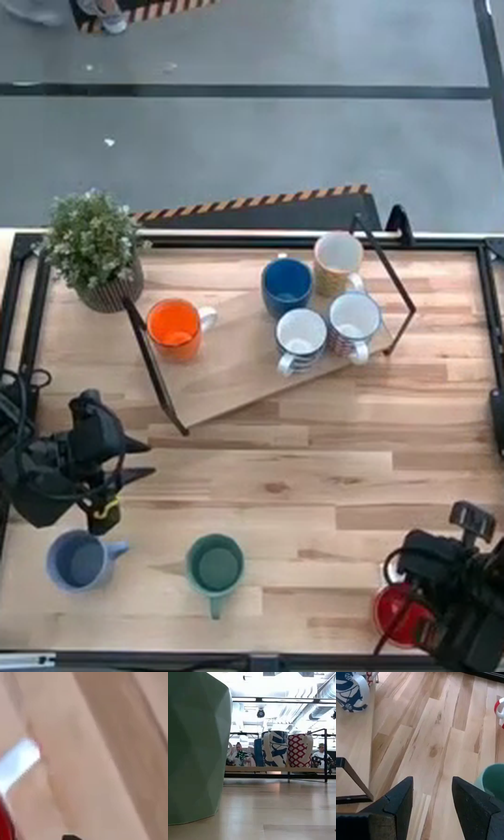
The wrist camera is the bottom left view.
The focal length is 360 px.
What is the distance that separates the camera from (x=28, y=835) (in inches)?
10.99

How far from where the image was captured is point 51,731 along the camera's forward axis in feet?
0.930

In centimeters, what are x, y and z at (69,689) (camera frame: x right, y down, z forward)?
(-1.2, -5.0, 28.6)

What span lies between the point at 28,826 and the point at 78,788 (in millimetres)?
49

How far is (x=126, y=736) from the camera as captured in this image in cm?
29.5

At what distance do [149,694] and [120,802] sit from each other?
85 millimetres

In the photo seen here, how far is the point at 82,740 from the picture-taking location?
0.288 metres

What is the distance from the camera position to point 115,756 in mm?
293

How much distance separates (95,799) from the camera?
11.43 inches

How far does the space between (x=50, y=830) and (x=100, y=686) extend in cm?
11.7

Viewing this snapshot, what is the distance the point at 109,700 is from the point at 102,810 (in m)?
0.085

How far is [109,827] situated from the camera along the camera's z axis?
29.3 centimetres

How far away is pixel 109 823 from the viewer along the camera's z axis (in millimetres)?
293

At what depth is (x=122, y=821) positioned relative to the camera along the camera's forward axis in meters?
0.295

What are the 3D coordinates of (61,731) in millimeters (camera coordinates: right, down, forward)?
(-18, -19, 285)

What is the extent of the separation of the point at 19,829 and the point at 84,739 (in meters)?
0.086

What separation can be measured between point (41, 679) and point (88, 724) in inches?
1.96

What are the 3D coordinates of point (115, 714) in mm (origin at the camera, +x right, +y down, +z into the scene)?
(22, -31, 293)
